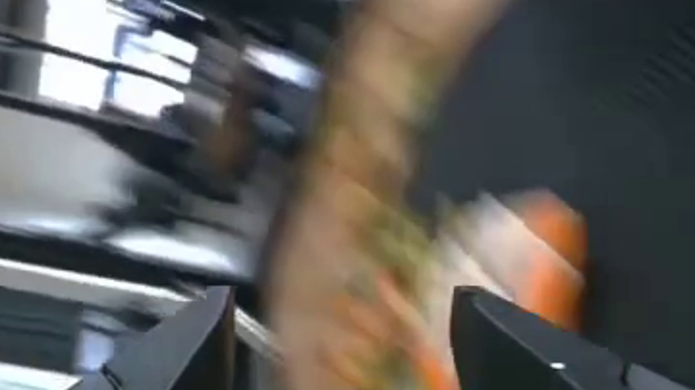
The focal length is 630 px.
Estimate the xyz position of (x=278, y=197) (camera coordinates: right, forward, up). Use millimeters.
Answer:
(-80, 722, -4)

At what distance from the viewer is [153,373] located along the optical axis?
0.070m

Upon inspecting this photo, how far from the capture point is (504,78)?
1.148 ft

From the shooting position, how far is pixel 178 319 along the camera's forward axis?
0.289 ft

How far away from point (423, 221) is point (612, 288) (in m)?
0.158

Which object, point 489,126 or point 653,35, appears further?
point 489,126

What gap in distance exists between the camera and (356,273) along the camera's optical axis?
47.7 centimetres

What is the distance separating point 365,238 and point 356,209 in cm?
3.5

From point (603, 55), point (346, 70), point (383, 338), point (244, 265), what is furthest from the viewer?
point (244, 265)

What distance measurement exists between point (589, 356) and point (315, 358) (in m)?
0.460

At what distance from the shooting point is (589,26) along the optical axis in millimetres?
295

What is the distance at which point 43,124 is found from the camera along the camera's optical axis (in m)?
2.341

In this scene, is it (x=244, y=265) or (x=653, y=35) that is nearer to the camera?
(x=653, y=35)

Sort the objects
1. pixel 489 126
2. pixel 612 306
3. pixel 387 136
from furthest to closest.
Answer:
1. pixel 387 136
2. pixel 489 126
3. pixel 612 306

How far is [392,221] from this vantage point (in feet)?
1.437

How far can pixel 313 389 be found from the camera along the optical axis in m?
0.513

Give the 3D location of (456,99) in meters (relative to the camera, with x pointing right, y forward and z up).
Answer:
(0.065, 0.391, 0.058)

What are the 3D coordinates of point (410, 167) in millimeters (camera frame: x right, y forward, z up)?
(41, 429, 18)

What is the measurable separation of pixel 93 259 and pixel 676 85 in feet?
2.149

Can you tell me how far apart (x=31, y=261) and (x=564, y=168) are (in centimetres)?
63.3

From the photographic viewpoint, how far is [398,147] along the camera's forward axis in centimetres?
45.2

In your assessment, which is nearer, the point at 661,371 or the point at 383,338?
the point at 661,371

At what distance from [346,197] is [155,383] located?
18.17 inches
